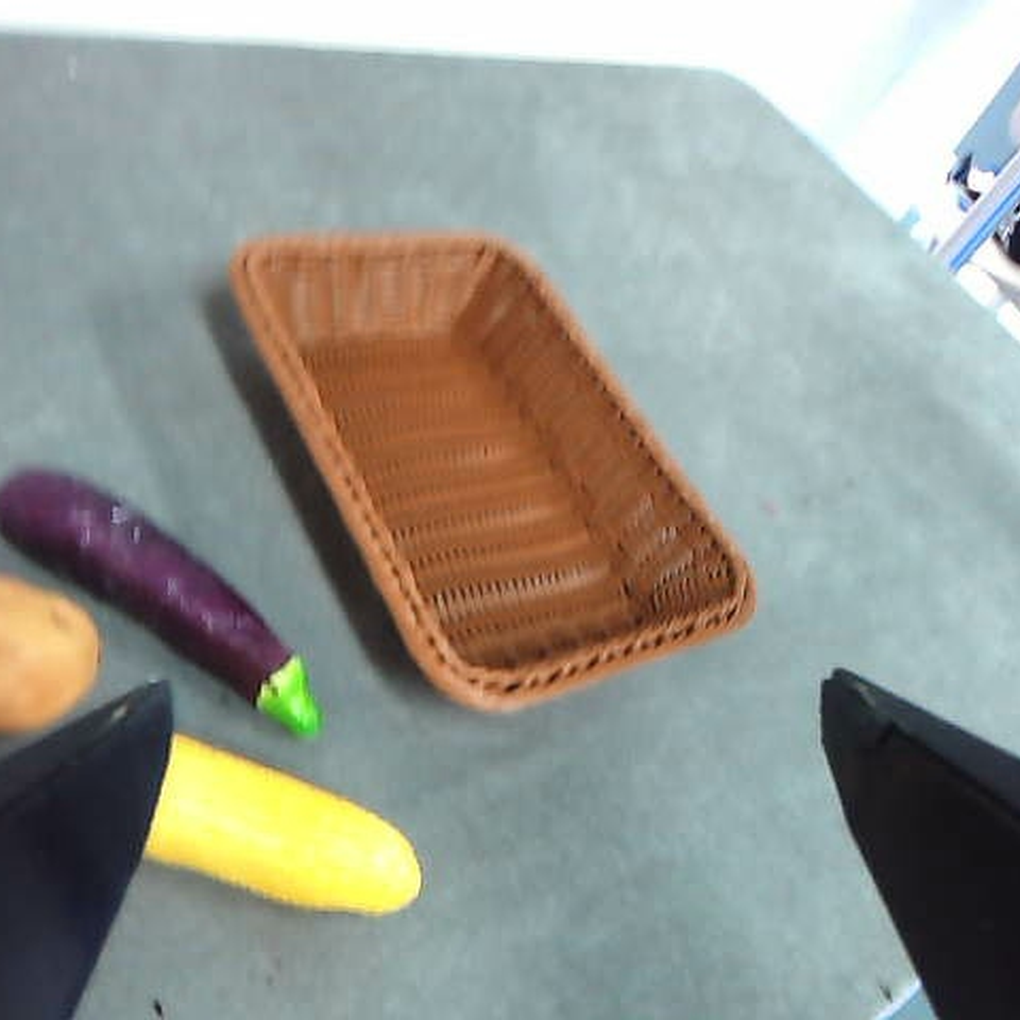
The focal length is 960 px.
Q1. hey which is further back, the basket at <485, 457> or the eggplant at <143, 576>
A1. The basket is more distant.

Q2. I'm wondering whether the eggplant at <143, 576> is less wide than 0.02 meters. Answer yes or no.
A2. no

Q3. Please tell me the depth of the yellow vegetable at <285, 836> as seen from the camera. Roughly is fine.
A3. Maybe 35 centimeters.

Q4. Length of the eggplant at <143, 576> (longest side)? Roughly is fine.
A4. 15 centimeters.

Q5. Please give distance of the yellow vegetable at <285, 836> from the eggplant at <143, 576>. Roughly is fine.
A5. It comes to 12 centimeters.

